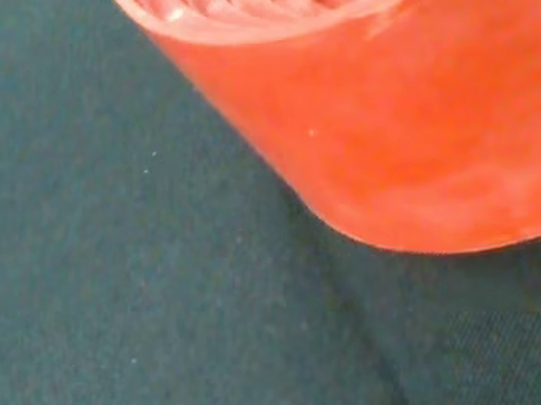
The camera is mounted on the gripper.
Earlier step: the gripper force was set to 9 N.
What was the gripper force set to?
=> 9 N
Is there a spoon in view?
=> No
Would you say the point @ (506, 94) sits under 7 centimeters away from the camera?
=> no
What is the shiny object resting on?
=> A dark cloth-like surface
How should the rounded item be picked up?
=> Grip its sides gently
